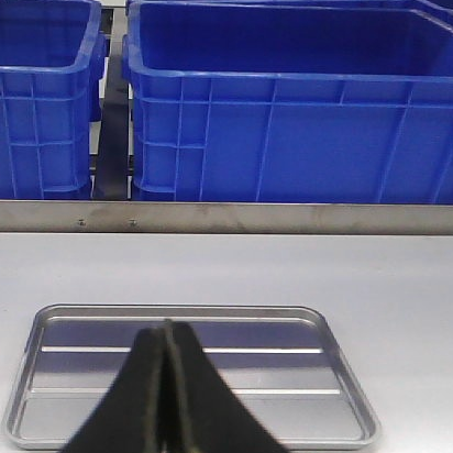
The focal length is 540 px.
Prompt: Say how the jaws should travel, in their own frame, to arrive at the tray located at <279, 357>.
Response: Move the gripper 90 millimetres right, 173 millimetres down and 253 millimetres forward.

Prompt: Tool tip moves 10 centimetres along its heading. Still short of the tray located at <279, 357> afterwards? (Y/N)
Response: Y.

